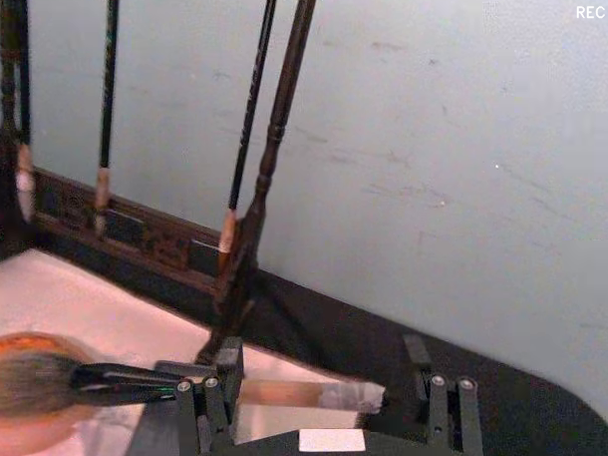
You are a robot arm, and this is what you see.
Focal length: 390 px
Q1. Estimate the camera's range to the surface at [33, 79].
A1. 53 centimetres

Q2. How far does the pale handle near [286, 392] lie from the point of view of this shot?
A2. 21 centimetres

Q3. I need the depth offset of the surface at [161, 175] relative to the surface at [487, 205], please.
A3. 12 centimetres

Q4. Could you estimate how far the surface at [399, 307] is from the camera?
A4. 47 centimetres

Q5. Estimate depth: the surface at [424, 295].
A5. 46 centimetres

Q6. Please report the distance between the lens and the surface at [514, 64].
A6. 36 centimetres

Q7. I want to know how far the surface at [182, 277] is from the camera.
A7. 36 centimetres

